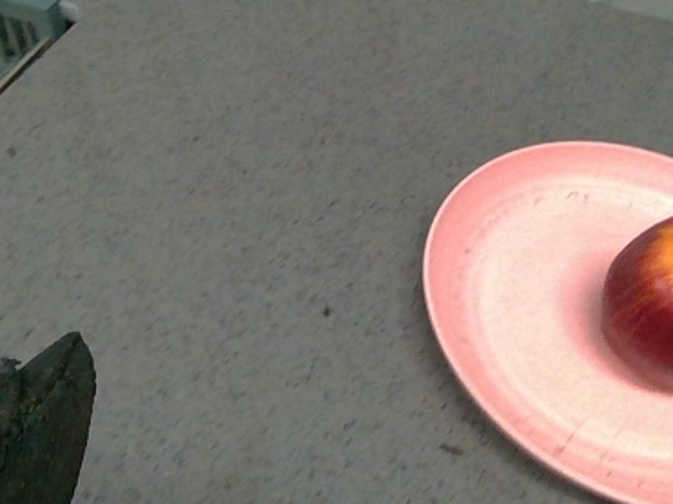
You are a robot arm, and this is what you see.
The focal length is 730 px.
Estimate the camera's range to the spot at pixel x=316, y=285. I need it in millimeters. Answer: It's roughly 399 millimeters from the lens.
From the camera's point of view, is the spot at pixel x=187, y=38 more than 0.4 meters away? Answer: yes
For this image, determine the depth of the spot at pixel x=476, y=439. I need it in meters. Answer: That's 0.349 meters.
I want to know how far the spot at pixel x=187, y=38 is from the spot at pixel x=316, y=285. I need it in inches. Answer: Best guess: 9.9 inches.
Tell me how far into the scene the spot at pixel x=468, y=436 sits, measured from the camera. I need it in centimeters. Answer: 35.0 centimeters or so.
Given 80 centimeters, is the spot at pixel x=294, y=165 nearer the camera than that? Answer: yes
